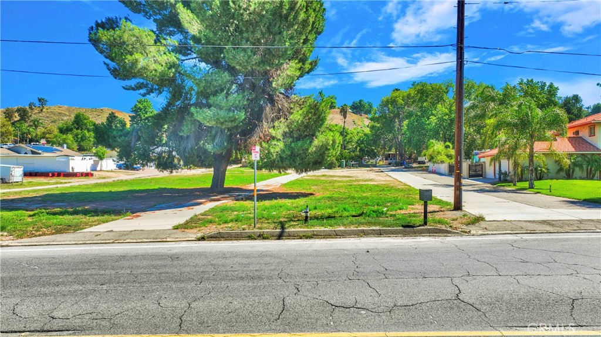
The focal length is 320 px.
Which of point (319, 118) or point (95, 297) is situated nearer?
point (95, 297)

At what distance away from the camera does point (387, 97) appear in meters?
78.2

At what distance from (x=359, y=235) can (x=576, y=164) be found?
1118 inches

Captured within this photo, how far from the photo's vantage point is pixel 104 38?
50.4ft

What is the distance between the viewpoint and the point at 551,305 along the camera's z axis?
411cm

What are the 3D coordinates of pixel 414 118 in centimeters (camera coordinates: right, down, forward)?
(2236, -977, 6312)

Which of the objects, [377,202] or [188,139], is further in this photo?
[188,139]

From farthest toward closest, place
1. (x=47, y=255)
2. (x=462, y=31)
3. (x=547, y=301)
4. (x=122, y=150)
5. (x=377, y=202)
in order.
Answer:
(x=122, y=150)
(x=377, y=202)
(x=462, y=31)
(x=47, y=255)
(x=547, y=301)

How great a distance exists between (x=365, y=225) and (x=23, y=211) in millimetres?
14033

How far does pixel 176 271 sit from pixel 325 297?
9.41 feet

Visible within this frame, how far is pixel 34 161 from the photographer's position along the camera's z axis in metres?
43.4

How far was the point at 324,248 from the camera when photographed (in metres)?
7.29

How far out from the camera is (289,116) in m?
17.9

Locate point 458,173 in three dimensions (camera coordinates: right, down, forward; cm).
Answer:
(578, 19, 1182)

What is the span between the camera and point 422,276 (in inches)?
207

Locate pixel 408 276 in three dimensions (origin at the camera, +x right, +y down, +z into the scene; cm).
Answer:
(176, 178, 527)

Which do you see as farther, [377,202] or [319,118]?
[319,118]

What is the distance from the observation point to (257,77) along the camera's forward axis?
17531 mm

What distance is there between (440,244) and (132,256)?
6.88m

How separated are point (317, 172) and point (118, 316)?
44414 millimetres

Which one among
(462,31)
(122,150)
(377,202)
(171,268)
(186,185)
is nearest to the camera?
(171,268)

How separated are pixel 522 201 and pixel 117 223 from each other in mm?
17023

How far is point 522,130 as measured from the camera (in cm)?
2161
